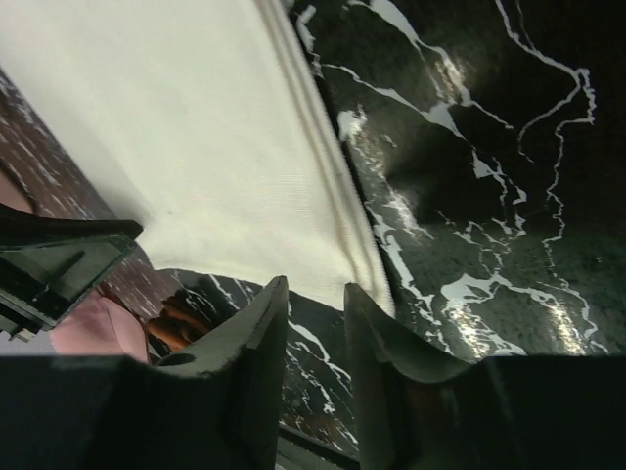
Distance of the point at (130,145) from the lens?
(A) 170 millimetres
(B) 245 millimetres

B

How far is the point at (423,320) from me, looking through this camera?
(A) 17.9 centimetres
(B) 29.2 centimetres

A

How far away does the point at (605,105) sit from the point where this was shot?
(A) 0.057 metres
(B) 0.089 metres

B

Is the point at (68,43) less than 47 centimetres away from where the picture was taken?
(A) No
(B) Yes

B

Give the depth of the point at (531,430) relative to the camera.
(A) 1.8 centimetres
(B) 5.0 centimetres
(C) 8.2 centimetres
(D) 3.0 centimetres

D

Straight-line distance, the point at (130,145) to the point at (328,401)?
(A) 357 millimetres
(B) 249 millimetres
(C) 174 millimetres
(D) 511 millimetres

B

